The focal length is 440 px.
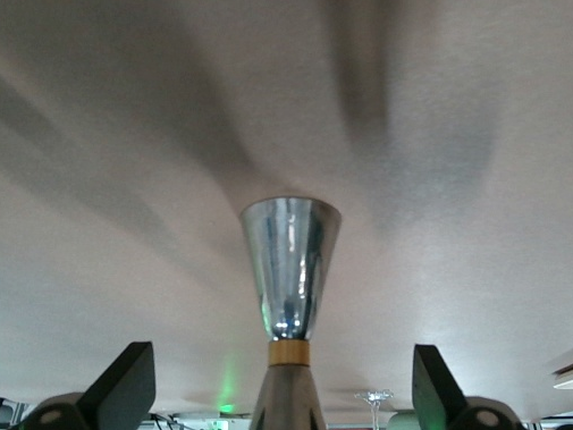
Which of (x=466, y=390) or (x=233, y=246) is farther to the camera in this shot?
(x=466, y=390)

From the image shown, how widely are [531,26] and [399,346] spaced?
0.34 m

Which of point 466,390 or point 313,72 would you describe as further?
point 466,390

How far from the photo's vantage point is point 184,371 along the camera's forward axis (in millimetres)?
525

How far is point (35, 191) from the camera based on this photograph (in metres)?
0.15

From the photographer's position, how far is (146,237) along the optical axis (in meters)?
0.19

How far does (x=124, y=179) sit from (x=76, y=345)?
301 mm

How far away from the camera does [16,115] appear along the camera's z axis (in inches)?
4.71

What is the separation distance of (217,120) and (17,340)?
35.1cm

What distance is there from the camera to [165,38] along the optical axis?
0.10m

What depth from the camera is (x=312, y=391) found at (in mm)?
147

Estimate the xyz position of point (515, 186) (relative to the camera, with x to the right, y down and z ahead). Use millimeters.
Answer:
(79, -10, 147)

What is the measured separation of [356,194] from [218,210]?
0.170ft

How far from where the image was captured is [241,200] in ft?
0.52

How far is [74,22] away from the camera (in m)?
0.09

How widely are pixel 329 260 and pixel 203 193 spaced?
0.06 meters

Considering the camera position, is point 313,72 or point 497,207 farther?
point 497,207

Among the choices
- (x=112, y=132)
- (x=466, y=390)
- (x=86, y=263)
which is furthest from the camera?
(x=466, y=390)

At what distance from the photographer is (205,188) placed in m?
0.15

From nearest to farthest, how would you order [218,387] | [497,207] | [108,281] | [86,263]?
1. [497,207]
2. [86,263]
3. [108,281]
4. [218,387]

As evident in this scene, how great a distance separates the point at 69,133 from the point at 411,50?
9.5cm

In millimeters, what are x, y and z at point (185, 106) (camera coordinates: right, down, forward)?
(-26, -28, 115)

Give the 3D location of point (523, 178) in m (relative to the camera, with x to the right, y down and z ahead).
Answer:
(0.080, -0.012, 0.143)
